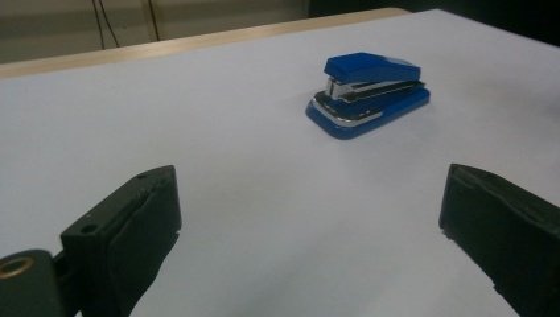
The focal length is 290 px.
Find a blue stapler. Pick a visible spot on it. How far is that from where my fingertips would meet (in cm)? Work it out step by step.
Where the fingertips would meet: at (304, 177), depth ≈ 11.4 cm
Blue stapler: at (375, 90), depth ≈ 26.5 cm
Ahead = object depth − fingertip depth = 26.5 − 11.4 = 15.1 cm
Right of the fingertips ≈ 7.9 cm
Down from the fingertips ≈ -7.1 cm
Distance = √(ahead² + right² + down²) = √(15.1² + 7.9² + (-7.1)²) = 18.5 cm
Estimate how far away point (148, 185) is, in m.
0.08
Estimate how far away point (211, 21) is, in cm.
146.4
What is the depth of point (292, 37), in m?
0.41
